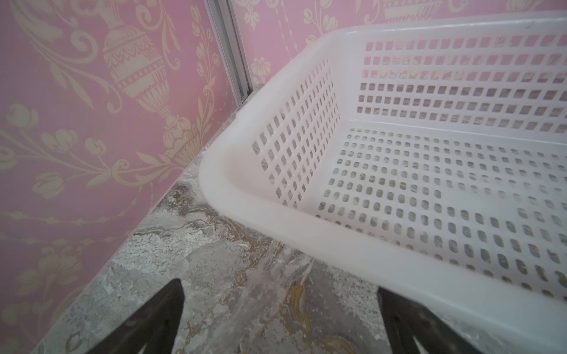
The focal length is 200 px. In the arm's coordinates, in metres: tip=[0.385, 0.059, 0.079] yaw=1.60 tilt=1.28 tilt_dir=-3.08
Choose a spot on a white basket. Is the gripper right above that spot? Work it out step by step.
White basket: pixel (402, 135)
Going straight down, the gripper lands at: (293, 323)
Gap right in the picture ≈ 0.143 m
Gap up in the picture ≈ 0.171 m
Picture right, in the arm's axes = (cos(yaw), sin(yaw)) = (cos(1.60), sin(1.60)) = (-0.029, 1.000)
Picture up, in the arm's axes = (-sin(yaw), cos(yaw)) = (-1.000, -0.029)
Move = gap right × picture right + gap up × picture up = 0.143 × (-0.029, 1.000) + 0.171 × (-1.000, -0.029) = (-0.175, 0.138) m
Goal = tip + move = (0.385, 0.059) + (-0.175, 0.138) = (0.210, 0.197) m
Length of the move = √((-0.175)² + 0.138²) = 0.223 m
Lined up (within 0.02 m)? 0.223 ≥ 0.02, so no
